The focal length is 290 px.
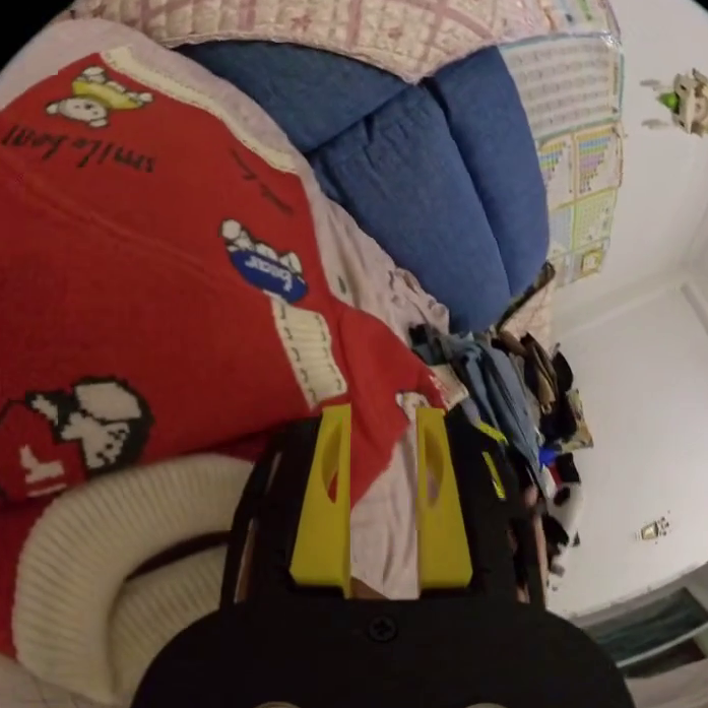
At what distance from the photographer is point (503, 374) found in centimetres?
62.3

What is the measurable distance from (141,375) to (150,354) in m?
0.016

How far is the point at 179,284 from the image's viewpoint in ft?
0.650

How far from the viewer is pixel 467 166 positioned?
0.740m

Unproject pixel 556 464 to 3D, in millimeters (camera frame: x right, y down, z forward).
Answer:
(2030, 1041, 2254)

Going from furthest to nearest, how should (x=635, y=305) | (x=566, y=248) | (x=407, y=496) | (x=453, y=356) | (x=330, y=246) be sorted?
1. (x=635, y=305)
2. (x=566, y=248)
3. (x=453, y=356)
4. (x=330, y=246)
5. (x=407, y=496)

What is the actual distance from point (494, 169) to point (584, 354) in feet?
9.095

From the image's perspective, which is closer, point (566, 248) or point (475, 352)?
point (475, 352)

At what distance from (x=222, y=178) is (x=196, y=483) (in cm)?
34.8

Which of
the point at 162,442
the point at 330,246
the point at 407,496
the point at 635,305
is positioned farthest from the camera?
the point at 635,305

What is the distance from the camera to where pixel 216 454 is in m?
0.171

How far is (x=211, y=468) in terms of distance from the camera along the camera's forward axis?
6.25 inches

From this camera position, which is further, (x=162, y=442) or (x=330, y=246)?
(x=330, y=246)

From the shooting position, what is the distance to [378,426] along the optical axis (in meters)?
0.340

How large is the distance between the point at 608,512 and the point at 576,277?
2.403 metres

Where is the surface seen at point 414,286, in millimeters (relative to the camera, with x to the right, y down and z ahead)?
(196, -226, 932)

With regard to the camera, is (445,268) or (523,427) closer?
(523,427)

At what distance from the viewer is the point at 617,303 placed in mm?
2310

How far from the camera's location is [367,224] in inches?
29.45

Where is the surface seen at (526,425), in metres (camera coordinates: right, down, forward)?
(0.430, 0.164, 0.613)

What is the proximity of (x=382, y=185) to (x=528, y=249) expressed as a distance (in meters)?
0.856

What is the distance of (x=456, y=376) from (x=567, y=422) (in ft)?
1.968

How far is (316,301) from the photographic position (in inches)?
14.63
